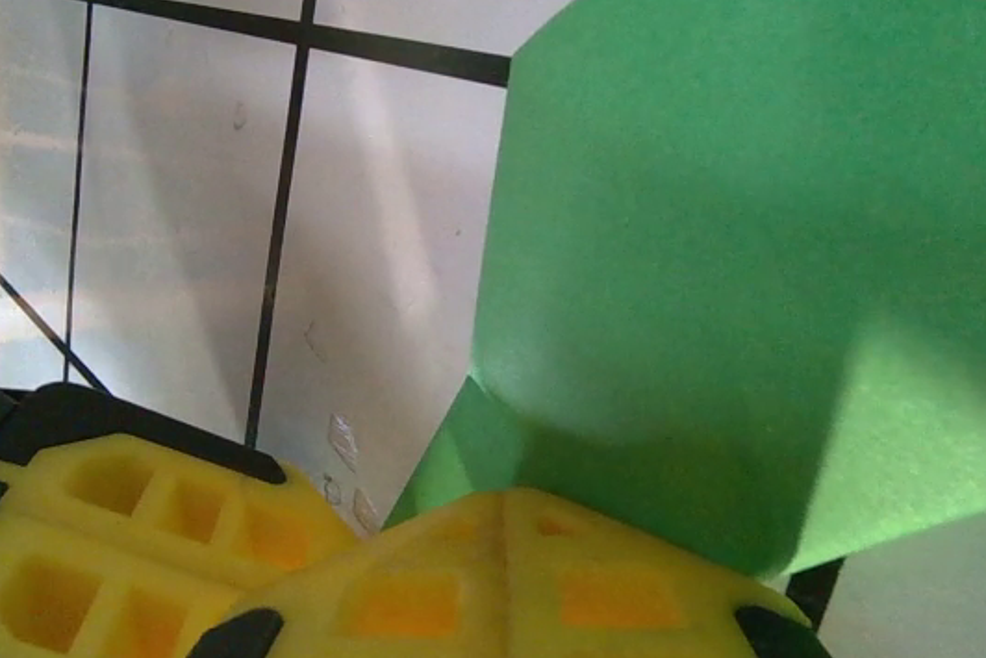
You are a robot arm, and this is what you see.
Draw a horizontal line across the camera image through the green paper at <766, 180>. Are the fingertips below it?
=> Yes.
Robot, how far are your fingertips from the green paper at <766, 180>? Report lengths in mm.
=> The distance separating the green paper at <766, 180> from the fingertips is 56mm.
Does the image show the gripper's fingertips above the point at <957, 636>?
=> Yes.
